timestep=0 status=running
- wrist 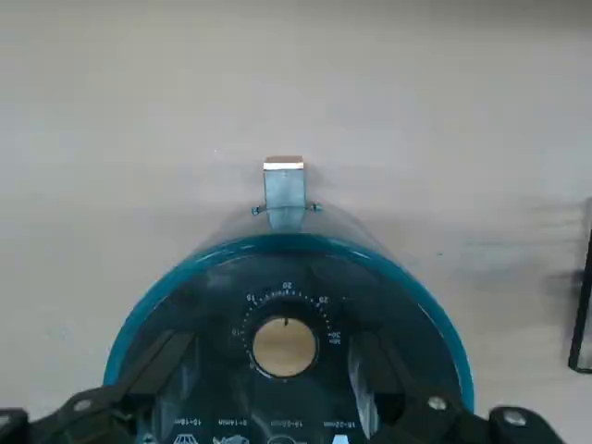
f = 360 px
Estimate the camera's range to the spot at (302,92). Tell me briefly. Roughly 43.0 centimetres from the viewpoint.
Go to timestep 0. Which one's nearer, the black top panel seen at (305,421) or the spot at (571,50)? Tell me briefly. Closer: the black top panel seen at (305,421)
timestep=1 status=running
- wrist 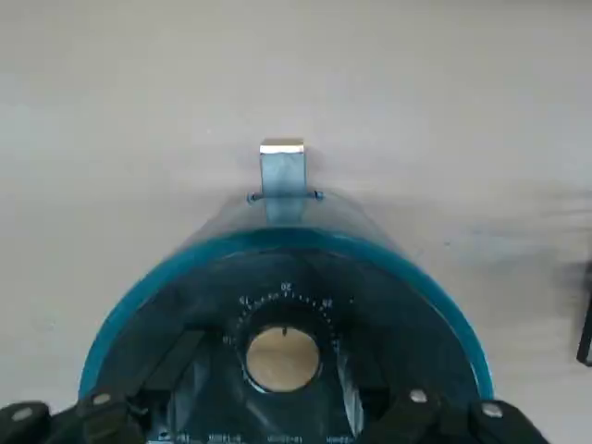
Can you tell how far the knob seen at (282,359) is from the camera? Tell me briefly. About 15.1 centimetres.
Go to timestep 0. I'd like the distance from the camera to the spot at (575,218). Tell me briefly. About 44.6 centimetres from the camera.
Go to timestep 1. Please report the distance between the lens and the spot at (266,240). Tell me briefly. Depth: 16.3 centimetres.
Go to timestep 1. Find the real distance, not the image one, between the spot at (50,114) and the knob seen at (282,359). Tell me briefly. Close to 41.7 centimetres.
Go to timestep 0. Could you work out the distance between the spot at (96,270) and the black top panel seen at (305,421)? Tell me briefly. Somewhere around 37.2 centimetres.
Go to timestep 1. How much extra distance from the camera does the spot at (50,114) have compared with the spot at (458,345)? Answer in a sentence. The gap is 23.2 centimetres.
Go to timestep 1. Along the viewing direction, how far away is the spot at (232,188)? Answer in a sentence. The depth is 41.8 centimetres.
